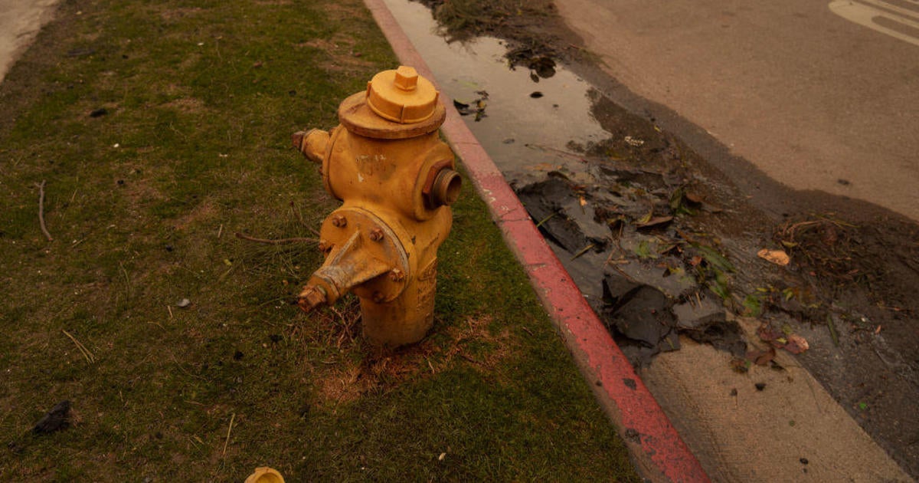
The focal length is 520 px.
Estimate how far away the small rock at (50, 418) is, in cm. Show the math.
Edge pixels: (35, 434), (69, 401)
True span ≈ 21.3 cm
Span in pixels = sqrt((69 - 35)^2 + (434 - 401)^2) = 47 px
Distance = focal length * true span / span in pixels = 520 * 21.3 / 47 = 235.7 cm
